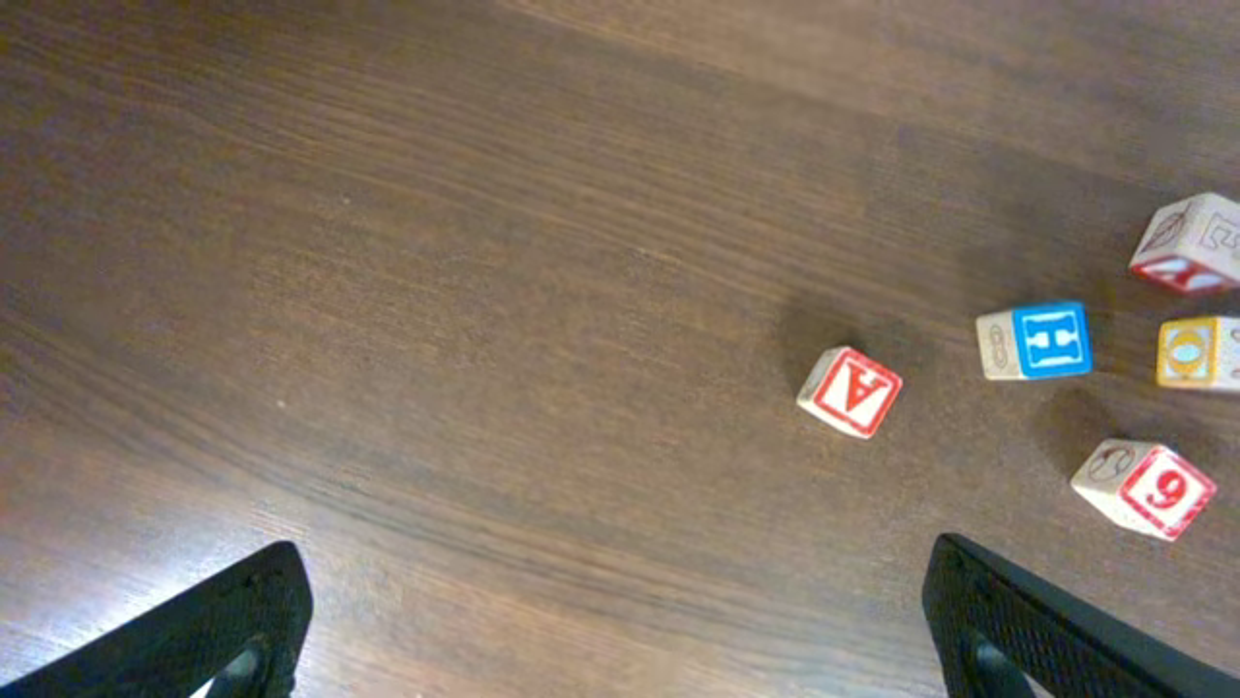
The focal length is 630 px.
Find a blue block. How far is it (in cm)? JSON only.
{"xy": [1039, 340], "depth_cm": 26.7}
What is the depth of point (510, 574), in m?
0.304
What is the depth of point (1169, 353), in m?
0.285
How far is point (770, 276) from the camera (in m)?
0.307
